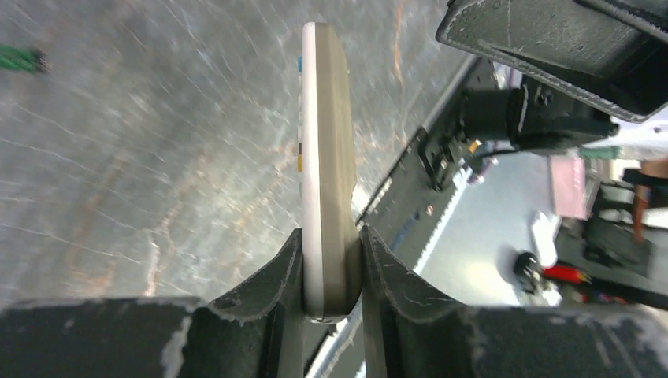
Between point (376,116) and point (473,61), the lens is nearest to point (376,116).
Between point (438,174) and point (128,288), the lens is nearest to point (128,288).
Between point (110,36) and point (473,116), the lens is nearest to point (110,36).
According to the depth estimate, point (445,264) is 44.7 centimeters from the camera.
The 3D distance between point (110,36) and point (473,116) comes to 35.4 centimeters.
